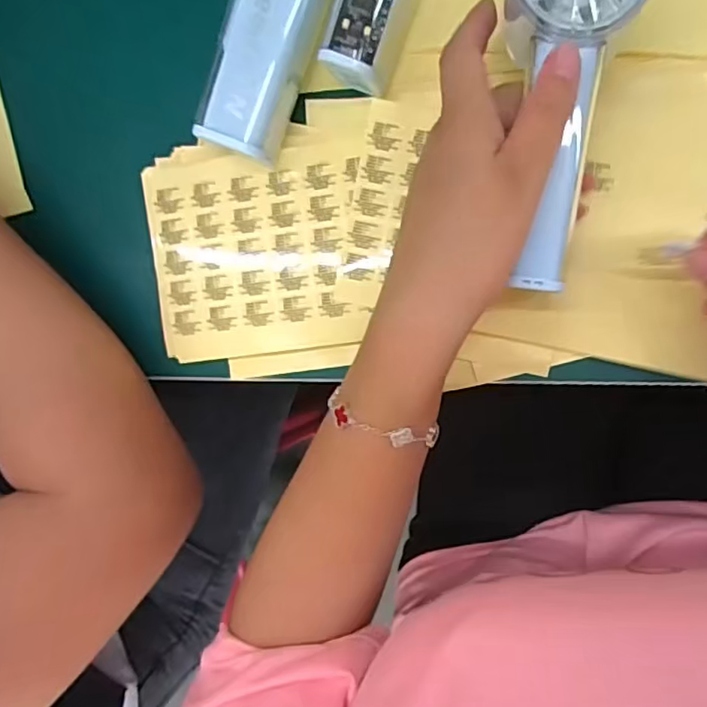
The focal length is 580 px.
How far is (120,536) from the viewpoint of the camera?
0.30m

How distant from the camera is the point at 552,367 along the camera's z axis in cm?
29.5

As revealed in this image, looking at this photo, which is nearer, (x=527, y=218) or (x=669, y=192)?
(x=527, y=218)

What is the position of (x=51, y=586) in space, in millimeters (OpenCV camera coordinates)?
(-135, 108, 277)

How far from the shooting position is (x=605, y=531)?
0.35 m

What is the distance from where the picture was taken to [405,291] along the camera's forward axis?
0.23m

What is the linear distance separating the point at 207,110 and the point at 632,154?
0.21m

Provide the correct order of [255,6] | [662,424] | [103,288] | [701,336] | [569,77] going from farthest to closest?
[662,424] > [103,288] > [255,6] > [701,336] > [569,77]

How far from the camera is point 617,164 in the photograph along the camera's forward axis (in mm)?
279

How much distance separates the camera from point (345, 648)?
0.28 m

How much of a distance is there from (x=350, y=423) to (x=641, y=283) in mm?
161

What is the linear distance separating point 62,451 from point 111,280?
0.11 metres

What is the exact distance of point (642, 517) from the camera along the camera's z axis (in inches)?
13.91

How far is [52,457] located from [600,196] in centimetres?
29.9

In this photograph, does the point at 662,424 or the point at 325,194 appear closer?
the point at 325,194

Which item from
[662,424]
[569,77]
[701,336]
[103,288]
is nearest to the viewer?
[569,77]

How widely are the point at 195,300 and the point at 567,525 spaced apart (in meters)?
0.28

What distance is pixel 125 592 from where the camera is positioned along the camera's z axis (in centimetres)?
31.3

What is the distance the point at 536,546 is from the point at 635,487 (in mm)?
148

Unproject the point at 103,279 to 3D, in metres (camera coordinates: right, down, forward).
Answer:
(-0.140, -0.041, 0.357)

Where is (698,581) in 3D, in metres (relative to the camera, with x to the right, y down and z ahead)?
(0.141, 0.093, 0.214)

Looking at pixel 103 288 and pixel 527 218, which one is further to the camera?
pixel 103 288

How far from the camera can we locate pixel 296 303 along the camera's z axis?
1.057 feet
